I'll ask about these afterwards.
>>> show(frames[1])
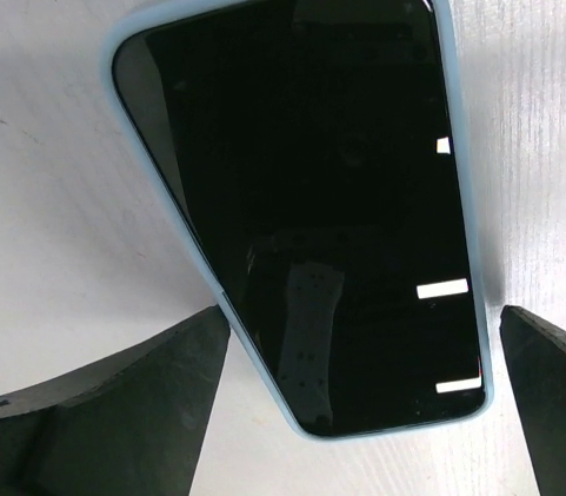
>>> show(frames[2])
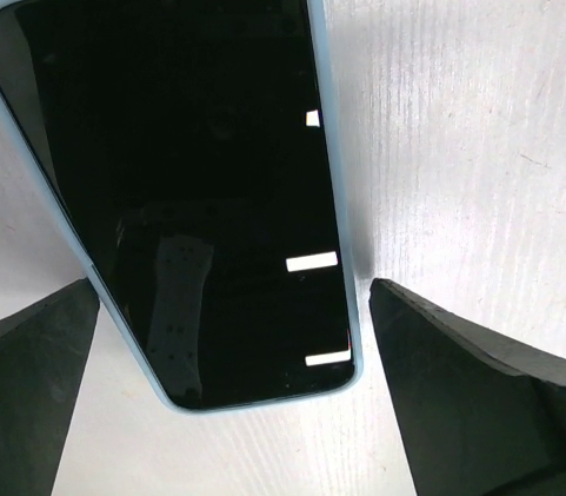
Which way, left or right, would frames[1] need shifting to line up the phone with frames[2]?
Left
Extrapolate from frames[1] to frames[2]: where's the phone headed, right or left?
Left
